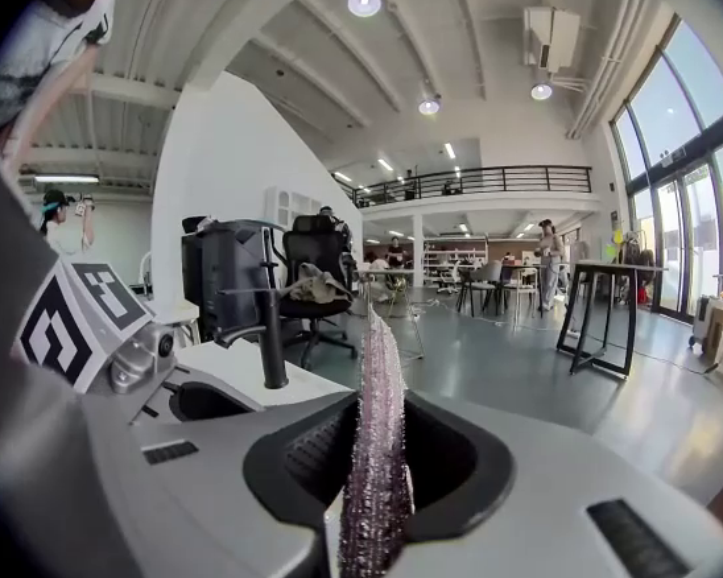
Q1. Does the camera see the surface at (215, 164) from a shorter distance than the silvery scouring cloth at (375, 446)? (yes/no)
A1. No.

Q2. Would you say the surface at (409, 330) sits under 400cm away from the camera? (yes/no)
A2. Yes.

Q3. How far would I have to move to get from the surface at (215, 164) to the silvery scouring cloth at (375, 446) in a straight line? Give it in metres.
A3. 3.064m.

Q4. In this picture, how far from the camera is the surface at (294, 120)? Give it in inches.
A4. 198.0in.

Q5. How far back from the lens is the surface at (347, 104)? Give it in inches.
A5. 181.3in.

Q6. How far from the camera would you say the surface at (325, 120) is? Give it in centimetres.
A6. 530.1cm.

